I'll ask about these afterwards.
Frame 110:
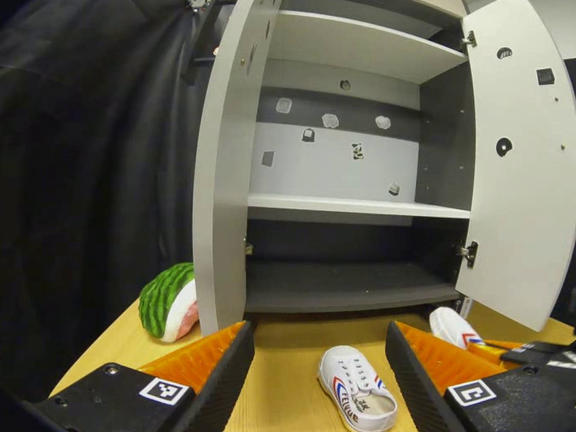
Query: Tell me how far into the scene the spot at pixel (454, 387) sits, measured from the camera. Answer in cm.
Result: 6.3 centimetres.
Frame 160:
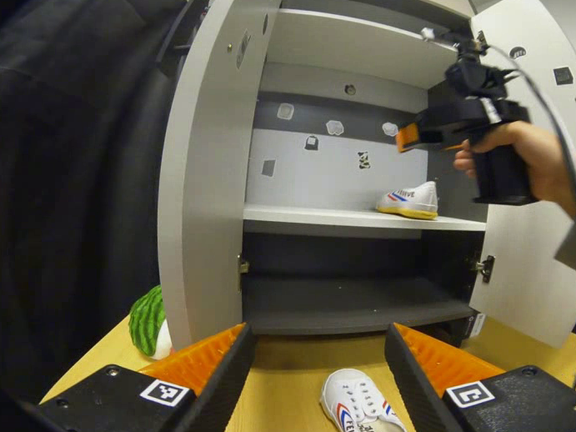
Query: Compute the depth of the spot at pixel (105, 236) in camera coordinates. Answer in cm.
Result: 70.7 centimetres.
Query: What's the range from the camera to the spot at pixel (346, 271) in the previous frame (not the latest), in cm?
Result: 60.0 centimetres.
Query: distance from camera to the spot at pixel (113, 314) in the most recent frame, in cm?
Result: 72.2 centimetres.
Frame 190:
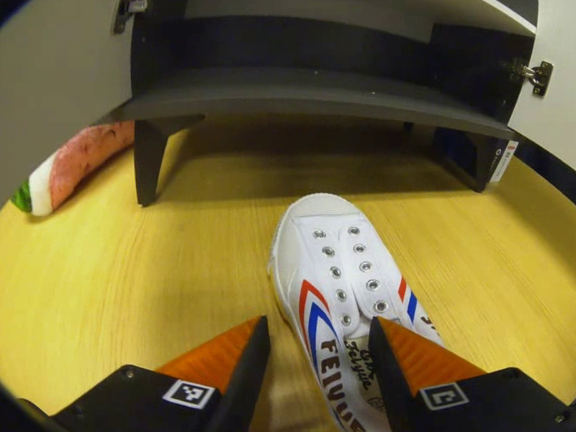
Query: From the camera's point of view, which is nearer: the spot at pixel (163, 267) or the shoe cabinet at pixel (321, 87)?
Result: The spot at pixel (163, 267).
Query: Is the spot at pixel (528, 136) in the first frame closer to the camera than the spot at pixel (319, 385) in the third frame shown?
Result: No.
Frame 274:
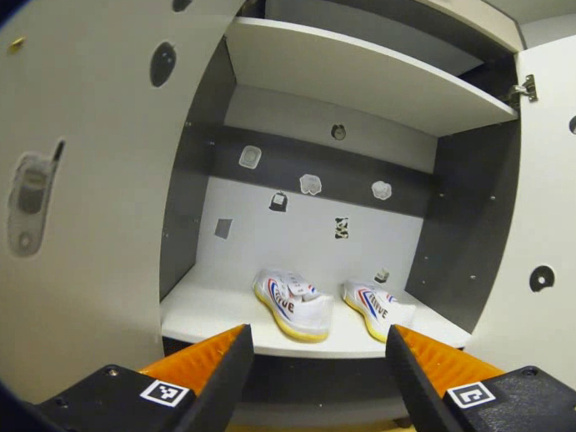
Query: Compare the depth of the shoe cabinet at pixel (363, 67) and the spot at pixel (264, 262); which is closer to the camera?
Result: The shoe cabinet at pixel (363, 67).
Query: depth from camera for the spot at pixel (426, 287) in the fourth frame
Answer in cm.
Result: 48.1 centimetres.
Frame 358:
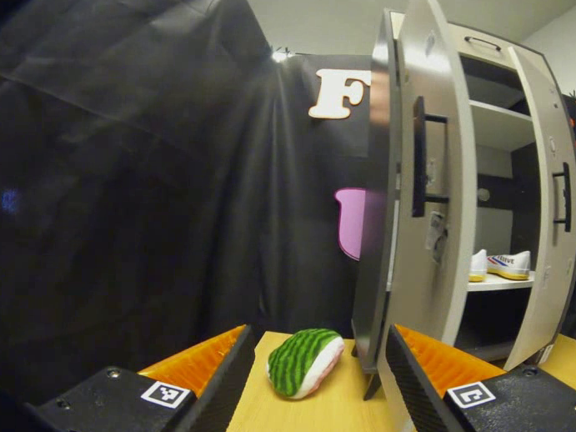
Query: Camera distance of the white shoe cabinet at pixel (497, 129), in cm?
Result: 50.8 centimetres.
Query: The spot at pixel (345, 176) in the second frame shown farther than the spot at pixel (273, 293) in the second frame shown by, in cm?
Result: 11.3 centimetres.
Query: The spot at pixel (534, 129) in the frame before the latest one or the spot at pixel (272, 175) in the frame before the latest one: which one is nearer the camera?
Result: The spot at pixel (534, 129) in the frame before the latest one.
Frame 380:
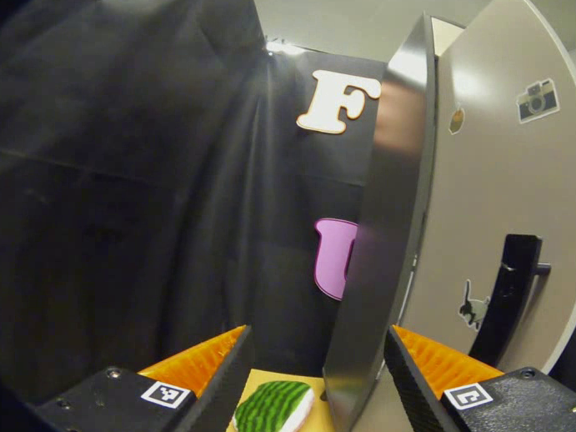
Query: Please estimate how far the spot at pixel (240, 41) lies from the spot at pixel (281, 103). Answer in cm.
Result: 33.6 centimetres.
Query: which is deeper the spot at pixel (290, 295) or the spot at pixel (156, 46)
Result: The spot at pixel (290, 295).
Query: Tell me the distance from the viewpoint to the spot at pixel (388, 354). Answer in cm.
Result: 12.6 centimetres.
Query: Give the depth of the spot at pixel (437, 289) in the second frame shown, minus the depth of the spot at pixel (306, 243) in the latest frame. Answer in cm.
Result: -35.6 centimetres.
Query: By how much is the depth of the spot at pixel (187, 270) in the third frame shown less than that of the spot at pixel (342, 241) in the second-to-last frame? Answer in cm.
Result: 78.0 centimetres.
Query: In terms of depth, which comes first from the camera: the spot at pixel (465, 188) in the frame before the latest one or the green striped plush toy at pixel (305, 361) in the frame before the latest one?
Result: The spot at pixel (465, 188) in the frame before the latest one.
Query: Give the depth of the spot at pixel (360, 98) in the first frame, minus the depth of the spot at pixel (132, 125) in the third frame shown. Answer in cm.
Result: 31.1 centimetres.
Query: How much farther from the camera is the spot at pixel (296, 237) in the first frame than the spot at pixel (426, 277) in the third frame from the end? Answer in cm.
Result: 22.4 centimetres.
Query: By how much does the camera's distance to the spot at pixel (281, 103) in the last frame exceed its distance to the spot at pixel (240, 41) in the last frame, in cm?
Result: 28.9 centimetres.
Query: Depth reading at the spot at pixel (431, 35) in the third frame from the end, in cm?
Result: 33.5 centimetres.
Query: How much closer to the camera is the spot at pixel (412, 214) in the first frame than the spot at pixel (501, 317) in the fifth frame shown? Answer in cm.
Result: 12.6 centimetres.
